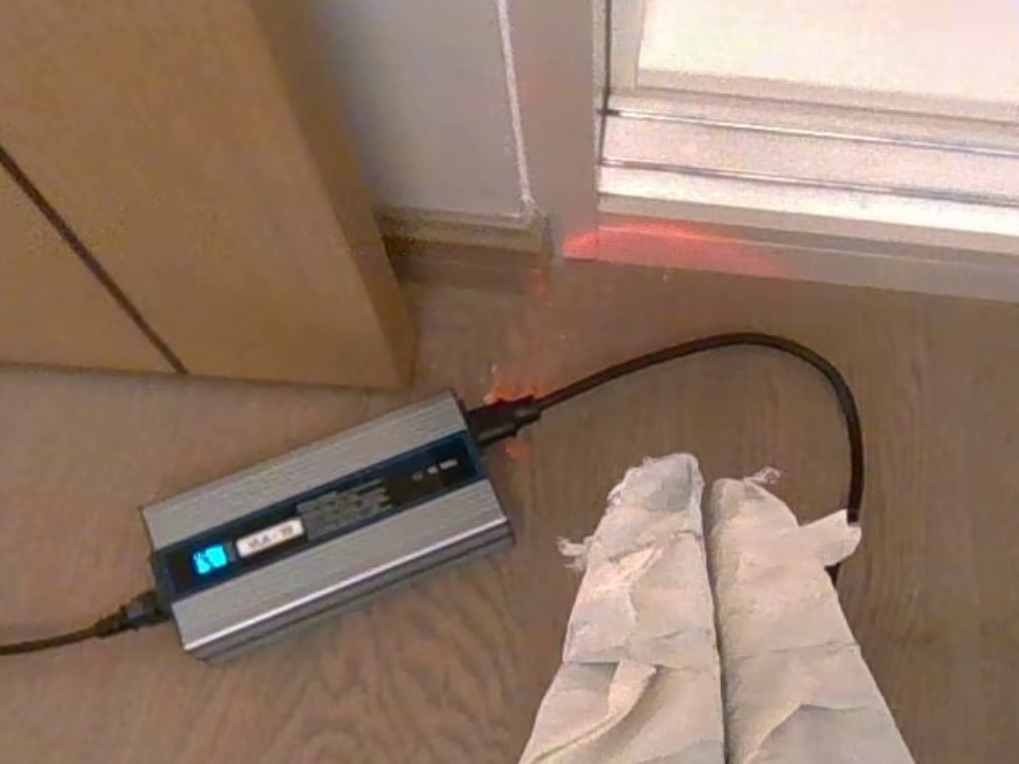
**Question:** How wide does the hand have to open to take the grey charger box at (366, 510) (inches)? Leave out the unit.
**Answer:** 4.5

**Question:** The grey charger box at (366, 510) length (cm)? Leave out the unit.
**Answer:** 22.5

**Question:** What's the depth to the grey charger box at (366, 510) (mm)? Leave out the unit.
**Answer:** 710

